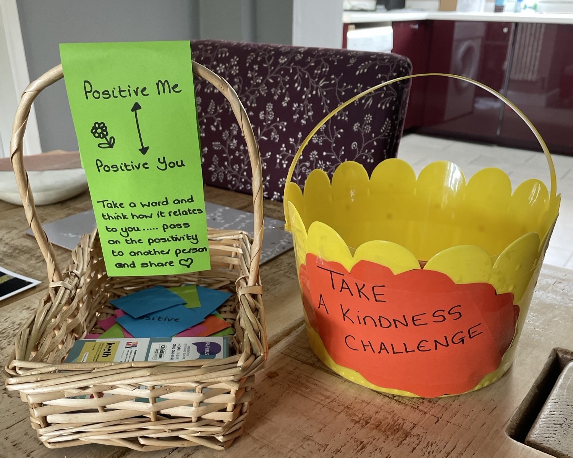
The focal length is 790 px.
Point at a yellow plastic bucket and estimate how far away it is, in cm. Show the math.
Pixel: (417, 268)
Edges: (300, 279), (543, 254)
Span in the image = sqrt((543 - 300)**2 + (279 - 254)**2) = 244 px
Real span ~ 21.0 cm
Distance from the camera = focal length * real span / span in the image = 790 * 21.0 / 244 = 68.0 cm
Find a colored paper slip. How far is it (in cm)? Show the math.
Pixel: (140, 153)
Edges: (118, 43), (164, 273)
Span in the image = sqrt((164 - 118)**2 + (273 - 43)**2) = 235 px
Real span ~ 20.3 cm
Distance from the camera = focal length * real span / span in the image = 790 * 20.3 / 235 = 68.2 cm
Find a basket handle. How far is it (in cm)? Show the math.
Pixel: (407, 78)
Edges: (311, 130), (533, 126)
Span in the image = sqrt((533 - 311)**2 + (130 - 126)**2) = 222 px
Real span ~ 20.6 cm
Distance from the camera = focal length * real span / span in the image = 790 * 20.6 / 222 = 73.3 cm
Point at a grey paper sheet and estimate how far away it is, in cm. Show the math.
Pixel: (216, 220)
Edges: (28, 229), (289, 234)
Span in the image = sqrt((289 - 28)**2 + (234 - 229)**2) = 261 px
Real span ~ 34.5 cm
Distance from the camera = focal length * real span / span in the image = 790 * 34.5 / 261 = 104.4 cm
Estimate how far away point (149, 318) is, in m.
0.77
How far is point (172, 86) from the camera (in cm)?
66.1
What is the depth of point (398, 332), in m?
0.65
